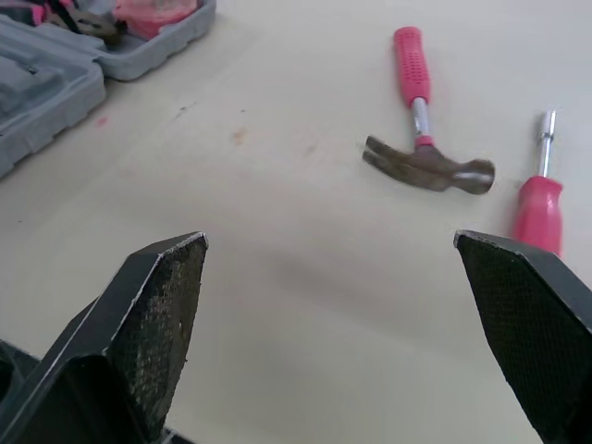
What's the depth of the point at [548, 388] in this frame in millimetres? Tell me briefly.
The depth is 64 millimeters.
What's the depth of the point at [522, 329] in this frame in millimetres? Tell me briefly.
The depth is 71 millimeters.
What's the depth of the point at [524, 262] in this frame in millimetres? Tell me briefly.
The depth is 71 millimeters.
